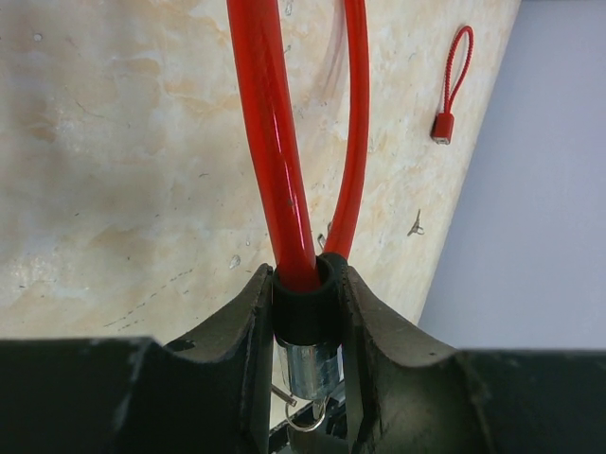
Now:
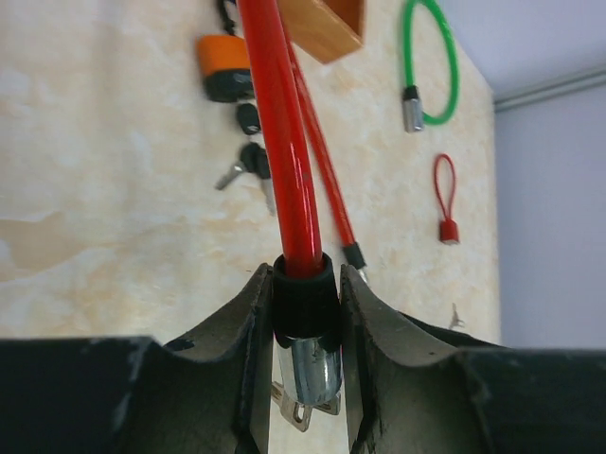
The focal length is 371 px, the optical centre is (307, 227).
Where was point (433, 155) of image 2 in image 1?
[458, 24]
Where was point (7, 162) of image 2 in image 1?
out of view
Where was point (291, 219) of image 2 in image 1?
moved
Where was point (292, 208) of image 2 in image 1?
moved
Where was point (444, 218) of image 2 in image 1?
[442, 110]
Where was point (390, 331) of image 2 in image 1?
on the gripper
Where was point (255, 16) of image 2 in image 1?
moved
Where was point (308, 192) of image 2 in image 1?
moved
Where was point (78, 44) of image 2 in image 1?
out of view
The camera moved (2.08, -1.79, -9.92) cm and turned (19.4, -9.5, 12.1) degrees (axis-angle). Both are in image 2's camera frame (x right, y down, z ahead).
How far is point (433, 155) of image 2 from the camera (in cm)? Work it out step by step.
In image 1: (458, 24)
Lens distortion: small
With the camera's turn undone = (458, 24) rotated by (-19.4, 9.5, -12.1) degrees = (478, 127)
Parallax in x = 478 - 433 = 45 px
Pixels from centre = 478 - 307 = 171 px
Depth = (focal length * move right - pixels from centre * move ahead) / parallax = (371 * 2.08 - 171 * (-9.92)) / 45 = (771.68 - (-1696.32)) / 45 = 2468 / 45 = 54.8 cm
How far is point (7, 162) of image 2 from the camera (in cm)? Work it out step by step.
In image 1: out of view, so can't triangulate
Depth ≈ 17.9 cm
